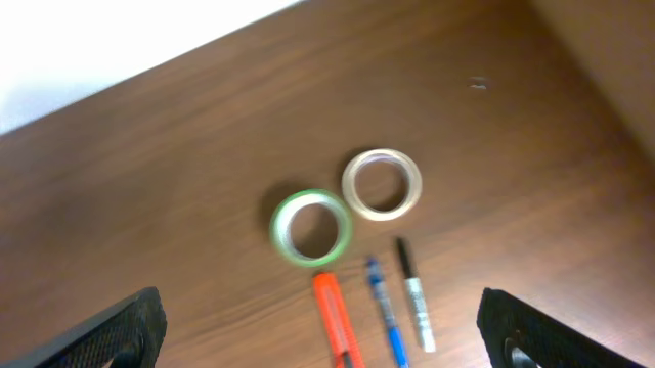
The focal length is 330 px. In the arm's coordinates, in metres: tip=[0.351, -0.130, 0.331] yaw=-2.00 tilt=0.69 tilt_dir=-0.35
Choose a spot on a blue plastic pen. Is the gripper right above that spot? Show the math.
Blue plastic pen: pixel (376, 279)
Spot straight below the gripper: (344, 279)
Error right in the picture ~ 0.040 m
Error up in the picture ~ 0.001 m
Picture right, in the arm's axes = (cos(yaw), sin(yaw)) = (cos(-2.00), sin(-2.00)) = (-0.416, -0.909)
Picture up, in the arm's axes = (-sin(yaw), cos(yaw)) = (0.909, -0.416)
Move = error right * picture right + error up * picture up = 0.040 * (-0.416, -0.909) + 0.001 * (0.909, -0.416) = (-0.016, -0.037) m
New position = tip + move = (0.351, -0.130) + (-0.016, -0.037) = (0.335, -0.167) m
Distance to move = sqrt((-0.016)**2 + (-0.037)**2) = 0.040 m
Lined up (within 0.02 m)? 0.040 >= 0.02, so no
